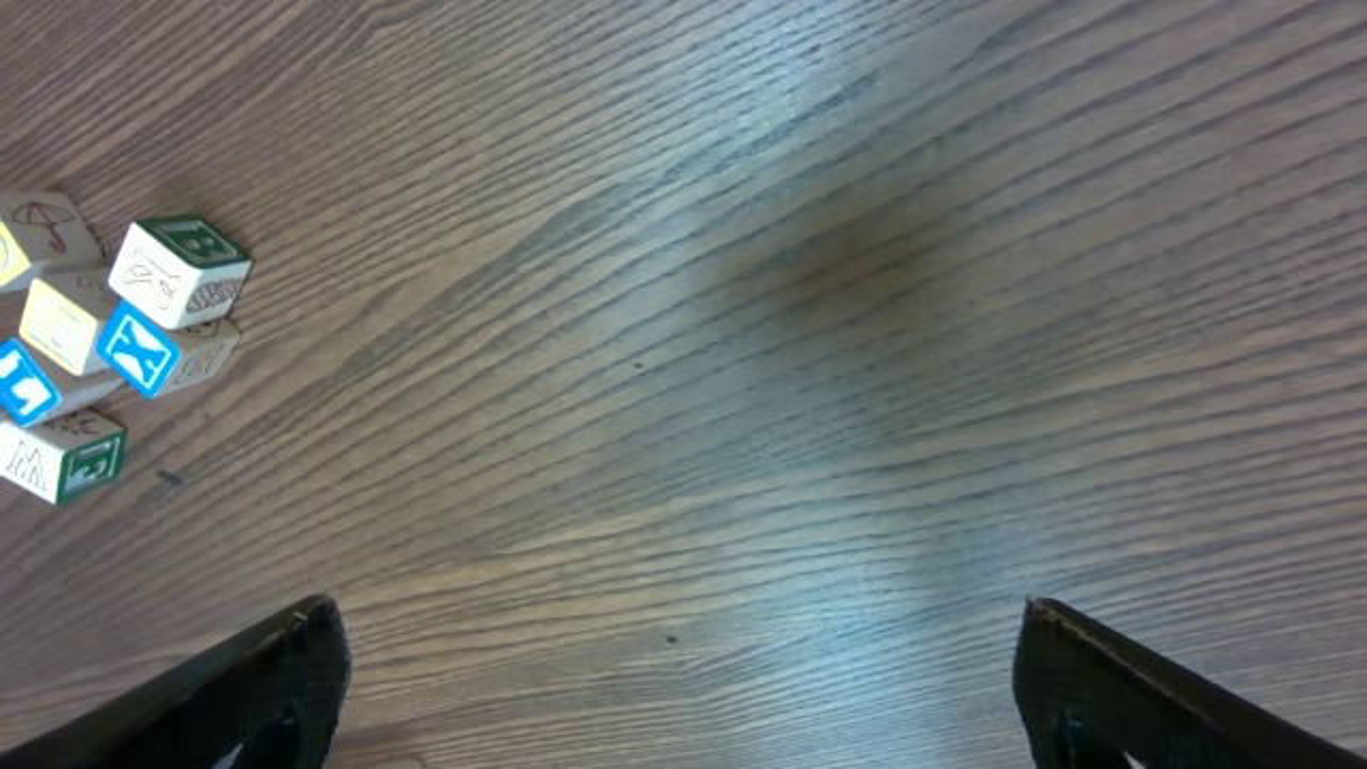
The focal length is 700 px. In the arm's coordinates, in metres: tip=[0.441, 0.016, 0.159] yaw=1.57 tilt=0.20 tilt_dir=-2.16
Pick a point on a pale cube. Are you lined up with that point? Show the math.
Pale cube: at (163, 359)
Going straight down, the gripper lands at: (757, 339)
Offset right in the picture: about -0.227 m
Offset up in the picture: about -0.014 m
Picture right, in the arm's axes = (cos(yaw), sin(yaw)) = (cos(1.57), sin(1.57)) = (0.001, 1.000)
Picture up, in the arm's axes = (-sin(yaw), cos(yaw)) = (-1.000, 0.001)
Move = offset right * picture right + offset up * picture up = -0.227 * (0.001, 1.000) + (-0.014) * (-1.000, 0.001) = (0.014, -0.227) m
Goal = tip + move = (0.441, 0.016) + (0.014, -0.227) = (0.455, -0.211) m
Distance to move = sqrt(0.014^2 + (-0.227)^2) = 0.227 m
Lined up (within 0.02 m)? 0.227 >= 0.02, so no
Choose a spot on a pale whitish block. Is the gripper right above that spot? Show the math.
Pale whitish block: at (182, 268)
Going straight down, the gripper lands at: (757, 339)
Offset right in the picture: about -0.209 m
Offset up in the picture: about 0.023 m
Picture right, in the arm's axes = (cos(yaw), sin(yaw)) = (cos(1.57), sin(1.57)) = (0.001, 1.000)
Picture up, in the arm's axes = (-sin(yaw), cos(yaw)) = (-1.000, 0.001)
Move = offset right * picture right + offset up * picture up = -0.209 * (0.001, 1.000) + 0.023 * (-1.000, 0.001) = (-0.023, -0.209) m
Goal = tip + move = (0.441, 0.016) + (-0.023, -0.209) = (0.418, -0.193) m
Distance to move = sqrt((-0.023)^2 + (-0.209)^2) = 0.210 m
Lined up (within 0.02 m)? 0.210 >= 0.02, so no
